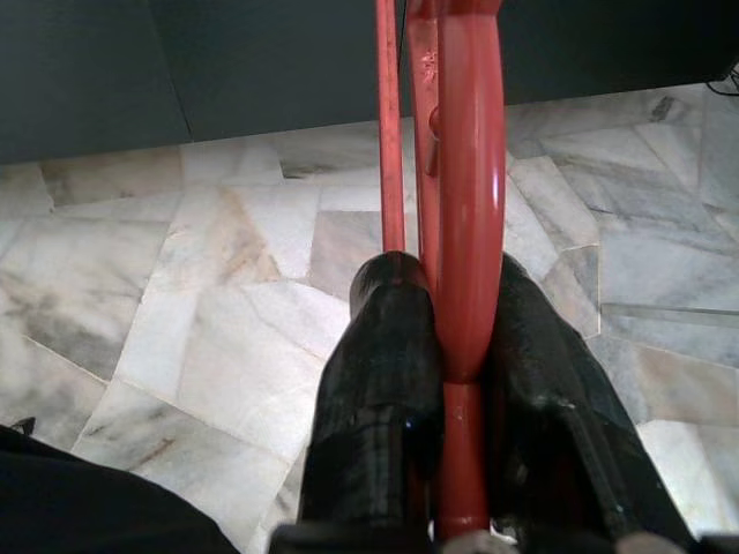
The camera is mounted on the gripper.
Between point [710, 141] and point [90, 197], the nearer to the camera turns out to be point [90, 197].
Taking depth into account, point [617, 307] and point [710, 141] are 65 centimetres apart.
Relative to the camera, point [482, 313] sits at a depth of 6 centimetres.
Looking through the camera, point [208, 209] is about 100 centimetres away.
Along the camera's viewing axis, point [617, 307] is 93 centimetres out.
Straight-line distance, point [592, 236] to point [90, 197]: 109 centimetres.
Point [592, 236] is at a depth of 103 centimetres.
